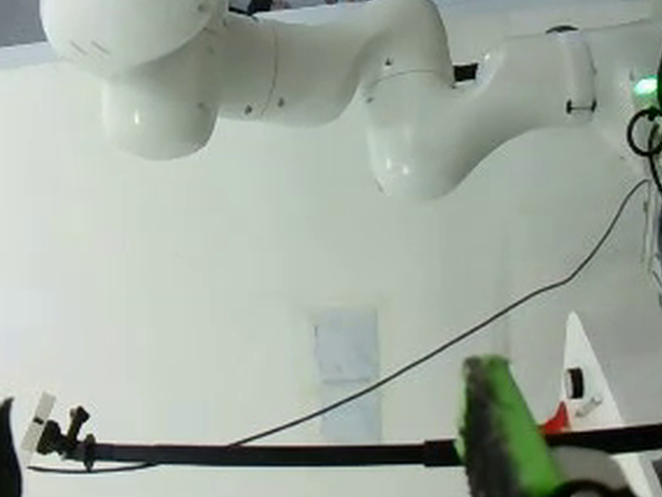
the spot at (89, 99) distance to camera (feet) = 6.2
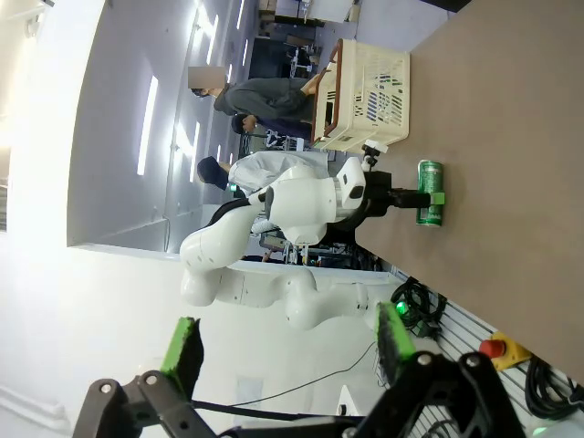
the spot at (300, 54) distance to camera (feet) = 18.4
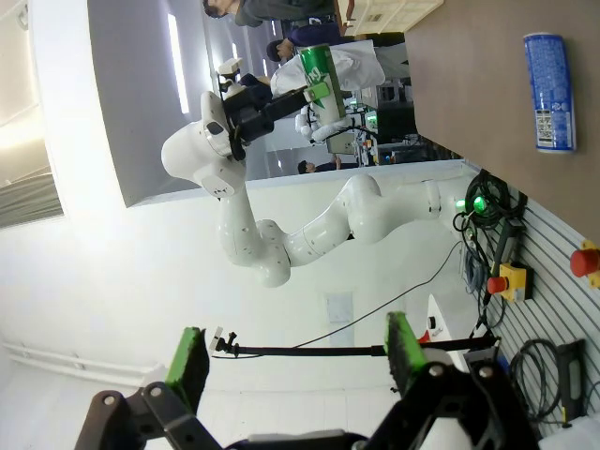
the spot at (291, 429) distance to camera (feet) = 7.7
